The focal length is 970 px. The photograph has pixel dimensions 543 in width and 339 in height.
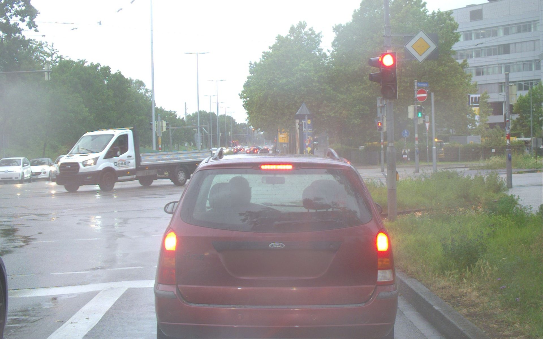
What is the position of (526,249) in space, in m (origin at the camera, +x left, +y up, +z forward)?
(-2.89, -0.93, 10.89)

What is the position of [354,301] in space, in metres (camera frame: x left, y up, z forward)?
(-0.53, -0.84, 6.09)

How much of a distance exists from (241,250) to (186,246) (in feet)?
1.17

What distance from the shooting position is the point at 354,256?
6.08 m

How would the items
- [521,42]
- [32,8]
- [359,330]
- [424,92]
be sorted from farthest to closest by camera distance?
[32,8], [424,92], [521,42], [359,330]

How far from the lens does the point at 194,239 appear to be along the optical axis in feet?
20.1

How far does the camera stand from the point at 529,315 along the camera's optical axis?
781cm

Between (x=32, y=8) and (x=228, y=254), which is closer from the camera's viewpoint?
(x=228, y=254)

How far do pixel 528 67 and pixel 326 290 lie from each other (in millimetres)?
2329

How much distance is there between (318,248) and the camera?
20.0 feet

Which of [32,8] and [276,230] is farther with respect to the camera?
[32,8]

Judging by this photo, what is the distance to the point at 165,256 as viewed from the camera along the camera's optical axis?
20.1 ft

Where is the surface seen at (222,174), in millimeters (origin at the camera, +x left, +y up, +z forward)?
(305, -56, 6340)

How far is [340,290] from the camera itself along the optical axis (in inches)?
239

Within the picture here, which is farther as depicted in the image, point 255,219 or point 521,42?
point 521,42

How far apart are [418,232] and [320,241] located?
744 cm

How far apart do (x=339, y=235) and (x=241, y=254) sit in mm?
636

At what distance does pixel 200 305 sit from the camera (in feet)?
20.0

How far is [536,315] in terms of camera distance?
7.68m

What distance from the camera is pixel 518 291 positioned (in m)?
8.21

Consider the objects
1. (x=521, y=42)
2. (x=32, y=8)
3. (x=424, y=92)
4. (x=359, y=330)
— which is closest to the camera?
(x=359, y=330)

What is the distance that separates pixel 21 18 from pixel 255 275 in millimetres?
64318

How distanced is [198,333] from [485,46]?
3003mm
